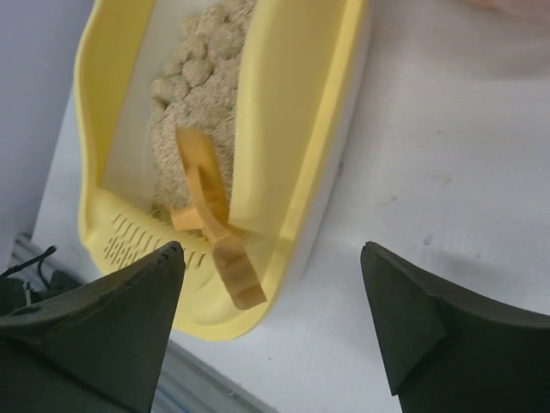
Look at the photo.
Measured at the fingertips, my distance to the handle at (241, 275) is 3.1 cm.
